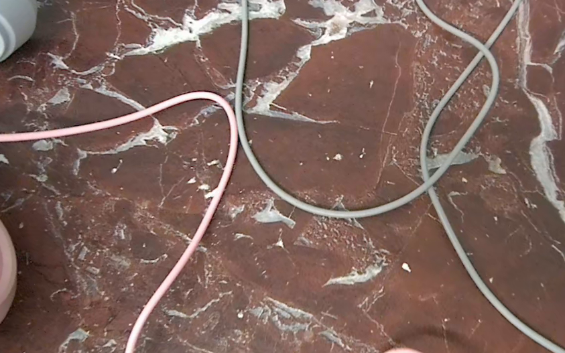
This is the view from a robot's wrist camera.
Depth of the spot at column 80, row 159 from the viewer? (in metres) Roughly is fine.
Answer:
Around 0.32 m.
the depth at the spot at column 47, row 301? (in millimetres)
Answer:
Around 304 mm.
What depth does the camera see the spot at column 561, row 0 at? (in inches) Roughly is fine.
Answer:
Around 11 in.
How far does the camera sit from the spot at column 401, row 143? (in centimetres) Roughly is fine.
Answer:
Around 27 cm.
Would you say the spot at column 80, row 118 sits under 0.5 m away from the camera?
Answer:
Yep.
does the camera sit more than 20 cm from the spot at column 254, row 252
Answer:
Yep.
